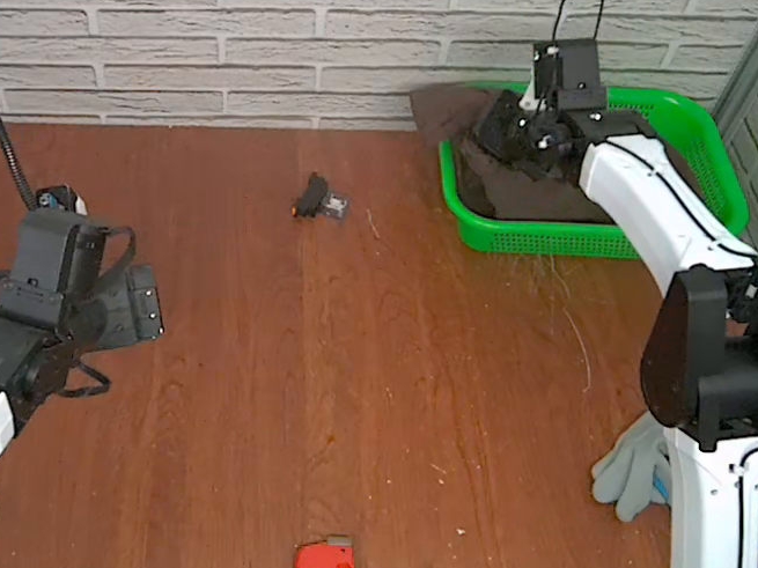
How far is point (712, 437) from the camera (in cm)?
61.8
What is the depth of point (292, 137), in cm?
125.8
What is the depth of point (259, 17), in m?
1.130
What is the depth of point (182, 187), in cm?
119.1
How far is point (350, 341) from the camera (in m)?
1.028
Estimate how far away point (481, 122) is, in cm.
94.4
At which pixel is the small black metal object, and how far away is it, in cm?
(316, 200), 114.7 cm
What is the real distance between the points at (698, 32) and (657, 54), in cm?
5.7
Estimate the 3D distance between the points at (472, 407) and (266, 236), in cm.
35.1
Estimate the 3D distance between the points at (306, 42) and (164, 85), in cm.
21.5
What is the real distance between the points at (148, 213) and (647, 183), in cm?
66.7
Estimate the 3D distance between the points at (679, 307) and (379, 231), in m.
0.558
